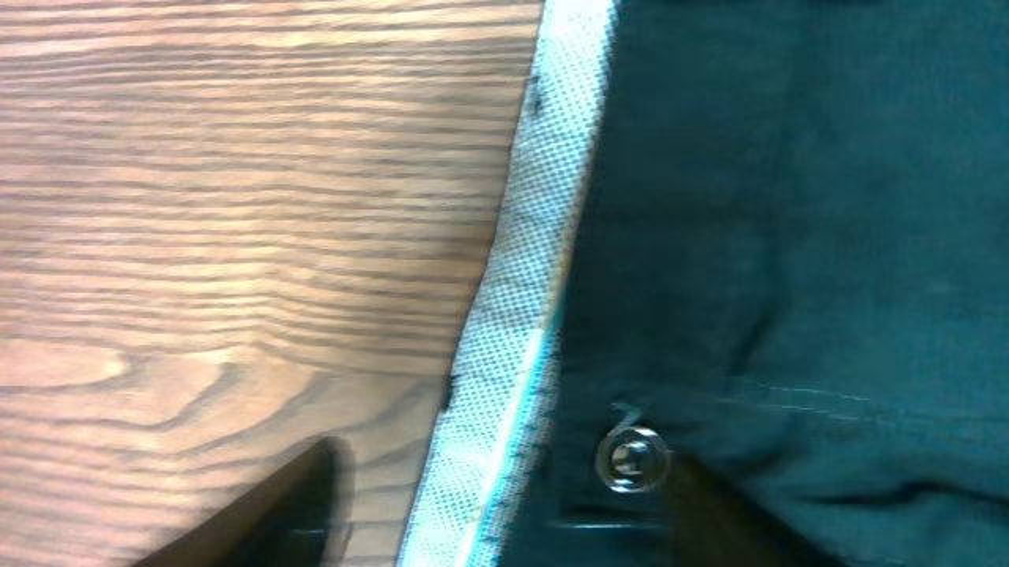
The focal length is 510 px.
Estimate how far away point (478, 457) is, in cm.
14.8
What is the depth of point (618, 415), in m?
0.14
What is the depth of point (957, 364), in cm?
12.4
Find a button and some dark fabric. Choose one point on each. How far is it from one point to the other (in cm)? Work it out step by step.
Button: at (632, 451), depth ≈ 13.8 cm
Dark fabric: at (785, 309), depth ≈ 12.8 cm
Difference in the image plane ≈ 5.3 cm
Depth difference = 13.8 - 12.8 = 1.0 cm
Total distance = sqrt(difference in the image plane^2 + depth difference^2) = sqrt(5.3^2 + 1.0^2) = 5.4 cm
